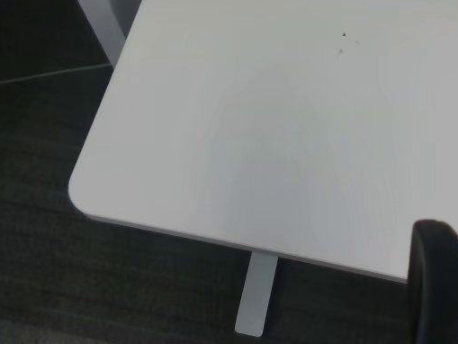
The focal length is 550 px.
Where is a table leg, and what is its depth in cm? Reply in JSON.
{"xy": [254, 303], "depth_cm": 134.7}
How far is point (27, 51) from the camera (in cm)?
173.7
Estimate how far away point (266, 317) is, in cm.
135.7
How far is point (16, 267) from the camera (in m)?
1.426
